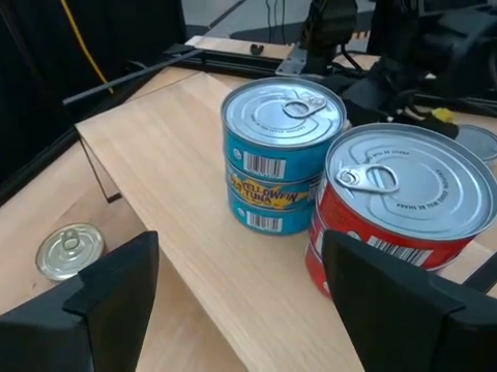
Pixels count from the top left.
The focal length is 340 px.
Q1. To grab the red-labelled tin at (409,207), do I steer left or right?
A1. right

Q2. Determine if the end effector, advanced 89 mm along its pointing direction, would still be short of the red-labelled tin at (409,207). Return a boolean.
A2. False

